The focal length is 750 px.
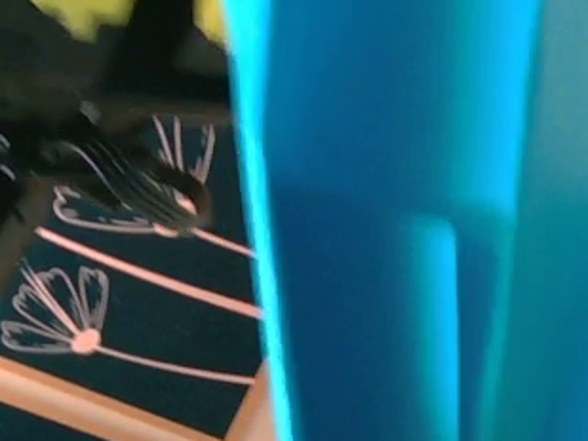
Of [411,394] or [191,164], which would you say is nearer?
[411,394]

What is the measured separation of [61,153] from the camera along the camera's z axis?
0.615 feet

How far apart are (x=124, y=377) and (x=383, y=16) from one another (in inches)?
27.96

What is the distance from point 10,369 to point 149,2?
654 millimetres

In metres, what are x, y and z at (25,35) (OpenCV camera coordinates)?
(-0.037, -0.025, 0.112)

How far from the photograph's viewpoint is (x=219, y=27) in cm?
11.9

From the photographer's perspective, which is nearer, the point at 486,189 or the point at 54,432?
the point at 486,189

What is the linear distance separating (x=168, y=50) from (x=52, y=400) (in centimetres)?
66.0

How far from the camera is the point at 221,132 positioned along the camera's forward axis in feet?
2.288

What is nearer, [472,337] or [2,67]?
[472,337]

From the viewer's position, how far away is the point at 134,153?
0.612ft

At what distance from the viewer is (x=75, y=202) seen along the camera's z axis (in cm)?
69.1

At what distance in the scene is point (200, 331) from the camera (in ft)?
2.389

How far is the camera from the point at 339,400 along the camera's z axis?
59 millimetres

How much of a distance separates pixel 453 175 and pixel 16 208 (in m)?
0.208

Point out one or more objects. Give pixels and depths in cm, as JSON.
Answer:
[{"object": "paper plane", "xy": [400, 333], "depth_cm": 5.8}]

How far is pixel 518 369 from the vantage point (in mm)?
58

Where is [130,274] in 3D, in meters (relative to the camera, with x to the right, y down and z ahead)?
(-0.151, 0.052, 0.713)
